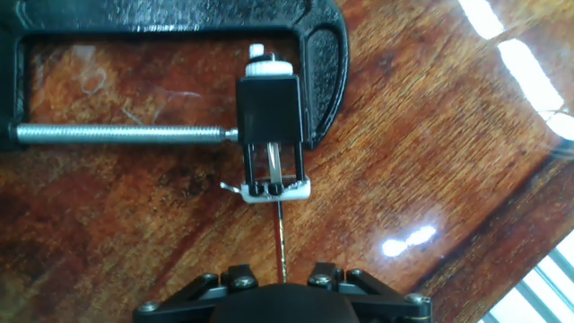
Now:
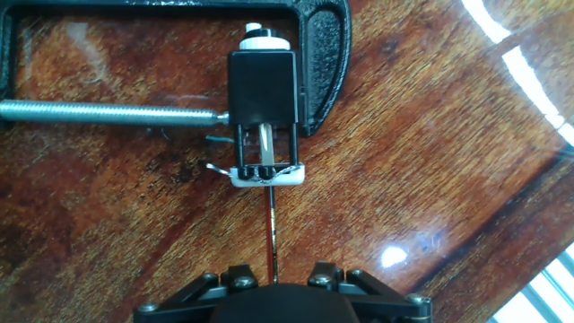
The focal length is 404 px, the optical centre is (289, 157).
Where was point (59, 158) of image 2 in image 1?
[74, 176]
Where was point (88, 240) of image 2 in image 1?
[104, 252]
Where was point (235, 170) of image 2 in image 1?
[246, 187]
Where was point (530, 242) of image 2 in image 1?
[522, 241]
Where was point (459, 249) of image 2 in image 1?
[456, 250]
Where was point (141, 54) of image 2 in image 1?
[149, 75]
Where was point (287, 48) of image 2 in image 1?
[290, 71]
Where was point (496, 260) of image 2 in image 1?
[491, 259]
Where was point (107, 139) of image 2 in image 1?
[119, 157]
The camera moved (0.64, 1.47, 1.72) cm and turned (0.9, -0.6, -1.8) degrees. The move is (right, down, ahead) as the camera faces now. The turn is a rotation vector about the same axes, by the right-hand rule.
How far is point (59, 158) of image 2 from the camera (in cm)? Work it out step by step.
In image 1: (74, 176)
Lens distortion: small
Without the rotation = (74, 176) rotated by (-0.9, 0.6, 1.8) degrees = (79, 176)
Shift in x = 79 - 59 = 20 px
Pixels from centre = 79 - 289 = -210 px
Depth = (focal length × move right - pixels from centre × move ahead) / shift = (404 × 0.64 - (-210) × 1.72) / 20 = (258.56 - (-361.2)) / 20 = 619.76 / 20 = 31.0 cm
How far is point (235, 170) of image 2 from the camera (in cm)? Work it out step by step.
In image 1: (246, 187)
Lens distortion: small
Without the rotation = (246, 187) rotated by (-0.9, 0.6, 1.8) degrees = (249, 192)
Shift in y = 192 - 170 = 22 px
Pixels from centre = 192 - 157 = 35 px
Depth = (focal length × move down - pixels from centre × move ahead) / shift = (404 × 1.47 - 35 × 1.72) / 22 = (593.88 - 60.2) / 22 = 533.68 / 22 = 24.3 cm
